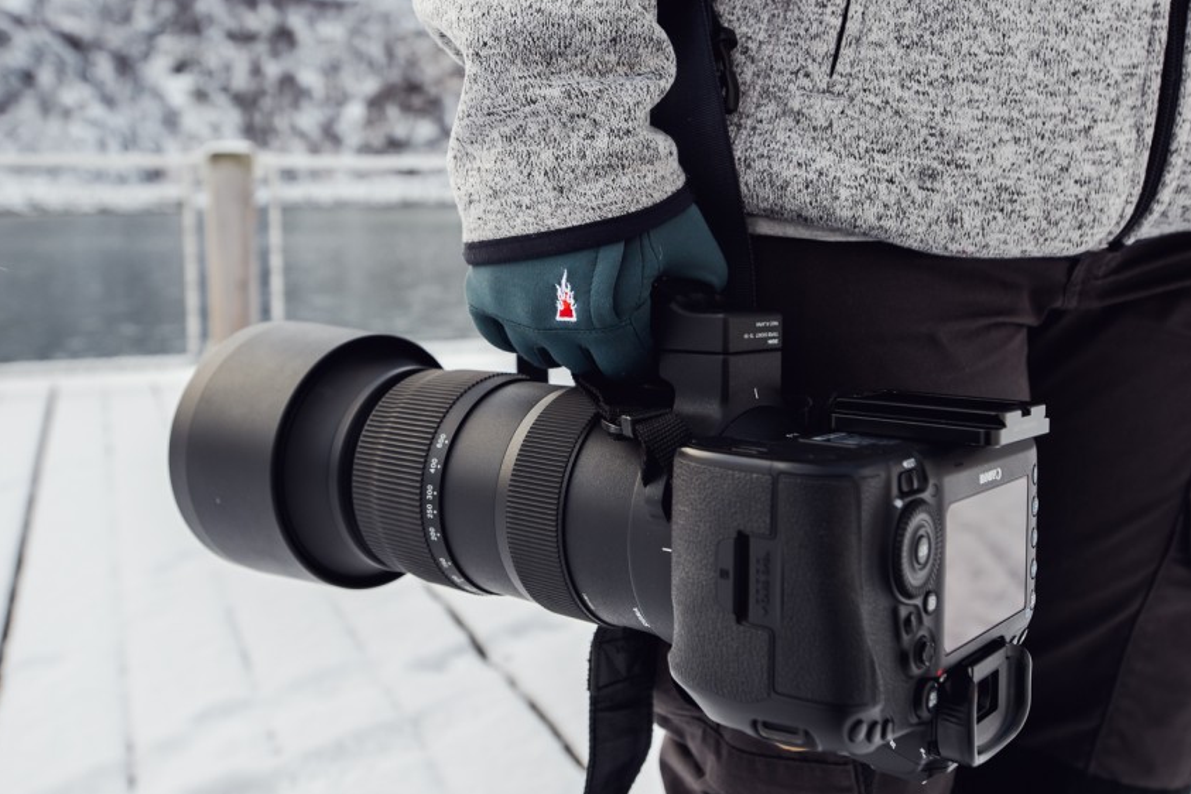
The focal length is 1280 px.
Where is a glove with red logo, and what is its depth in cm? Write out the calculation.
Pixel: (592, 298)
Opposite edges: (481, 332), (722, 259)
Size in the image = √((722 − 481)² + (332 − 259)²) = 252 px
True size ≈ 9.7 cm
Depth = focal length × true size ÷ size in the image = 1280 × 9.7 ÷ 252 = 49.3 cm
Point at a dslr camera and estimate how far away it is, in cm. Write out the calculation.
Pixel: (612, 537)
Opposite edges: (178, 414), (1032, 602)
Size in the image = √((1032 − 178)² + (602 − 414)²) = 874 px
True size ≈ 32.4 cm
Depth = focal length × true size ÷ size in the image = 1280 × 32.4 ÷ 874 = 47.5 cm
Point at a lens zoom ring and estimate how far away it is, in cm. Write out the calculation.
Pixel: (546, 503)
Opposite edges: (538, 602), (561, 394)
Size in the image = √((561 − 538)² + (602 − 394)²) = 209 px
True size ≈ 8.9 cm
Depth = focal length × true size ÷ size in the image = 1280 × 8.9 ÷ 209 = 54.5 cm
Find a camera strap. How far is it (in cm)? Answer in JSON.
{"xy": [707, 88], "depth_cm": 51.2}
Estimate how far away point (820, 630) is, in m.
0.411
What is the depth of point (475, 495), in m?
0.564
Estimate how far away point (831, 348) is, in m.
0.540
